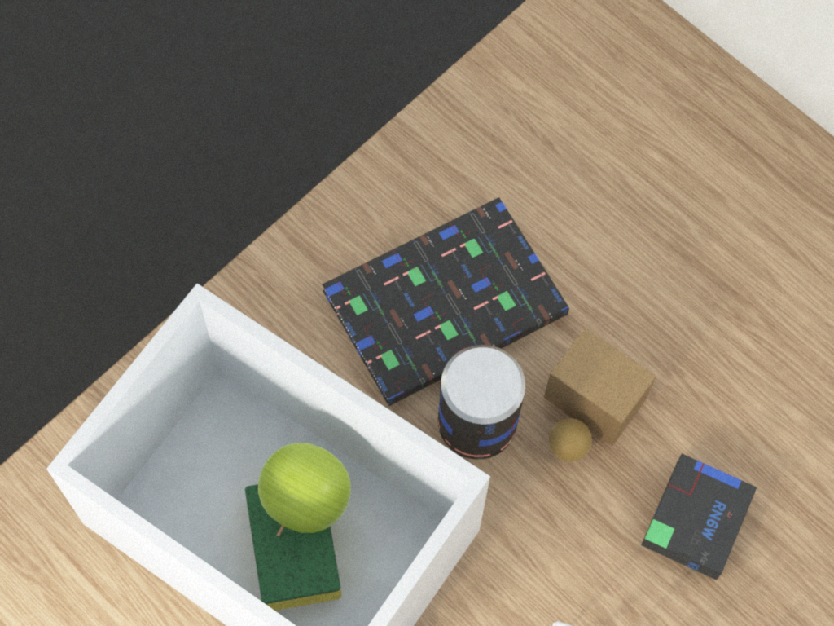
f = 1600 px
What is the Euclidean distance between the sponge at (291, 561) and the can at (480, 401)?

About 0.22 m.

How far from the camera would you say the box at (699, 517) is?

It's roughly 1.44 m from the lens.

At what distance from the camera does the sponge at (291, 561) appear?

The camera is 1.41 m from the sponge at (291, 561).

How far is the can at (480, 401) from me, looking through this camera?

Approximately 1.39 m.

